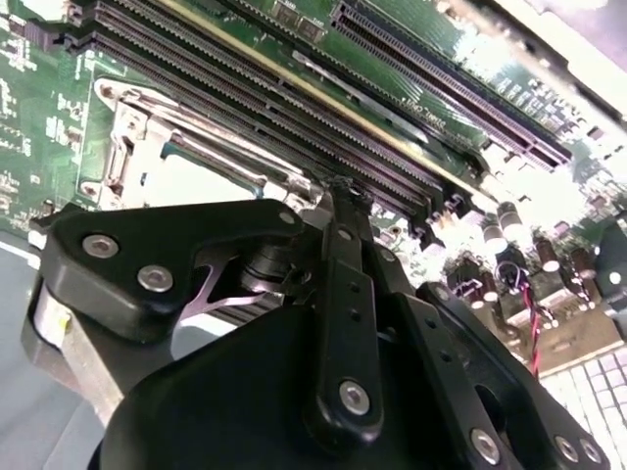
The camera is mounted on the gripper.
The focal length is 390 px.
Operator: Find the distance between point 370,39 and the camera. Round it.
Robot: 11 centimetres
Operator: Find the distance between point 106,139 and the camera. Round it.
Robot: 16 centimetres
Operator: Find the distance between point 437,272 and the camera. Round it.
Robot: 18 centimetres
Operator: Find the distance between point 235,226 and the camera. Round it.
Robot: 10 centimetres
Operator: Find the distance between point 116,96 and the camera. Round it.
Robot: 14 centimetres
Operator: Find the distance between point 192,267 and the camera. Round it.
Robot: 8 centimetres
